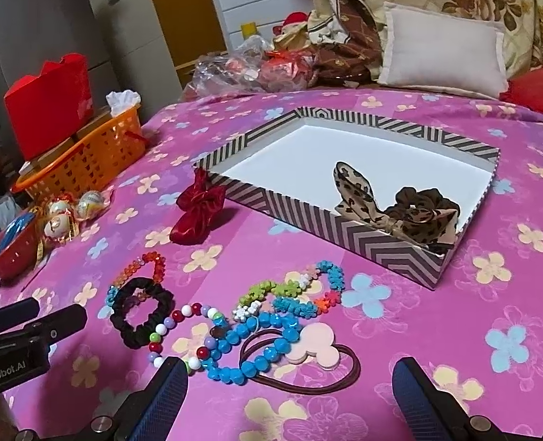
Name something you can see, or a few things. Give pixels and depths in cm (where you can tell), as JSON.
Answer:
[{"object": "leopard bow", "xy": [395, 212], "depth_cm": 25.2}, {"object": "striped box", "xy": [307, 217], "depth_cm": 27.0}, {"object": "red bow", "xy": [197, 210], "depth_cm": 33.0}, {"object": "black scrunchie", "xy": [140, 308], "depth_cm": 26.1}, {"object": "brown hair tie", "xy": [307, 369]}]

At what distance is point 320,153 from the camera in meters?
0.41

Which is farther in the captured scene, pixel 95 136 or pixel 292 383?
pixel 95 136

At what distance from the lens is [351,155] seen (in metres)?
0.39

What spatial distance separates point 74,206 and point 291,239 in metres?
0.42

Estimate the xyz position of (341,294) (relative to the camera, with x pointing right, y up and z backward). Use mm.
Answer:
(53, -56, -221)

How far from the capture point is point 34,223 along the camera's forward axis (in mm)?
400

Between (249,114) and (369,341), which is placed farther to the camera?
(249,114)

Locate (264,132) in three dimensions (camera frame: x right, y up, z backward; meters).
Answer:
(-0.011, 0.140, -0.466)

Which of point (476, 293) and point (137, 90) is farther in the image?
point (137, 90)

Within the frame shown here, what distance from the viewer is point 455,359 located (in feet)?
0.51

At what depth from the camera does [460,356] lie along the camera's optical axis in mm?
154

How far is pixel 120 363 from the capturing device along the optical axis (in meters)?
0.21

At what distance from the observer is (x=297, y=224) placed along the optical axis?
0.29 metres

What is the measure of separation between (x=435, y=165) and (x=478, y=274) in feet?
0.59

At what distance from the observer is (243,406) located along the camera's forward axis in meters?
0.17

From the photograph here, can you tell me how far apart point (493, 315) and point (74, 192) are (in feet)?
2.11

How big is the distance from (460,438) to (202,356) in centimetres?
17.5
